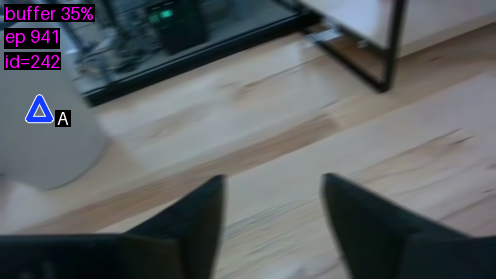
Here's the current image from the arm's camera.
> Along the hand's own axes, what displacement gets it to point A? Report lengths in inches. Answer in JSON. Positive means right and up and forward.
{"right_in": -7.7, "up_in": 0.3, "forward_in": 4.6}
